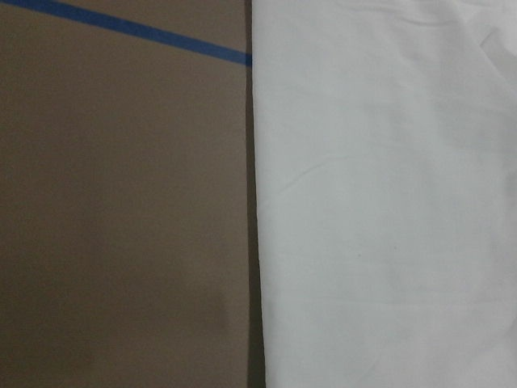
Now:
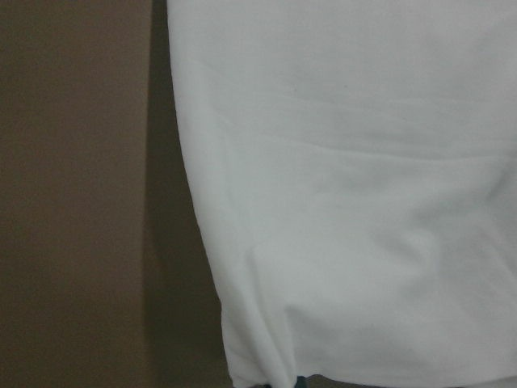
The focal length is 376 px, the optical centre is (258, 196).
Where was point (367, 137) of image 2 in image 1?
[413, 294]
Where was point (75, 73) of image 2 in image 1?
[190, 258]
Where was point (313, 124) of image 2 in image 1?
[372, 287]
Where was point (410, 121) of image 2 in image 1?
[444, 276]
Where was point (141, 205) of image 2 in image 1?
[244, 375]
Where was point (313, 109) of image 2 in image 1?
[371, 273]
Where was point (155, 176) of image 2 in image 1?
[254, 346]
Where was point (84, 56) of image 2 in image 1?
[196, 242]
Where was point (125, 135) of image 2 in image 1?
[230, 311]
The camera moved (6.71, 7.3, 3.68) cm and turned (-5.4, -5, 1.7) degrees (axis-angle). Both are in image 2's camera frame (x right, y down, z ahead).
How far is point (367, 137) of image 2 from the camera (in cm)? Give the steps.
Same point in image 1: (413, 294)
Lens distortion: small
Corrected for the turn = (413, 294) rotated by (5.4, 5, -1.7) degrees = (452, 255)
Parallax in y = 255 - 137 = 118 px
Pixels from centre = 255 - 196 = 59 px
Depth = (focal length * move down - pixels from centre * move ahead) / parallax = (376 * 7.3 - 59 * 3.68) / 118 = (2744.8 - 217.12) / 118 = 2527.68 / 118 = 21.4 cm
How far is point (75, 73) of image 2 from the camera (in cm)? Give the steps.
Same point in image 1: (190, 258)
Lens distortion: small
Corrected for the turn = (190, 258) rotated by (5.4, 5, -1.7) degrees = (225, 223)
Parallax in x = 225 - 75 = 150 px
Pixels from centre = 225 - 258 = -33 px
Depth = (focal length * move right - pixels from centre * move ahead) / parallax = (376 * 6.71 - (-33) * 3.68) / 150 = (2522.96 - (-121.44)) / 150 = 2644.4 / 150 = 17.6 cm
